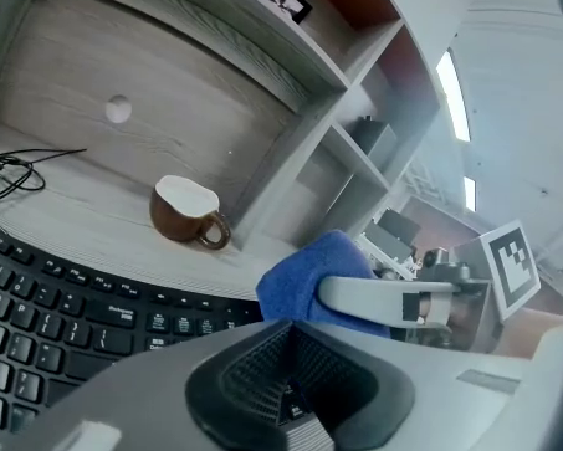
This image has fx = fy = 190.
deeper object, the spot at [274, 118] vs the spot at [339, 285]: the spot at [274, 118]
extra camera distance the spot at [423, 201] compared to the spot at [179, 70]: 170.9 inches
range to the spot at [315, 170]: 18.5 inches
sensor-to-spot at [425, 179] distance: 150.4 inches
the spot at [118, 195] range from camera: 9.7 inches
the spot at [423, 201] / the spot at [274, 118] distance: 233.2 inches
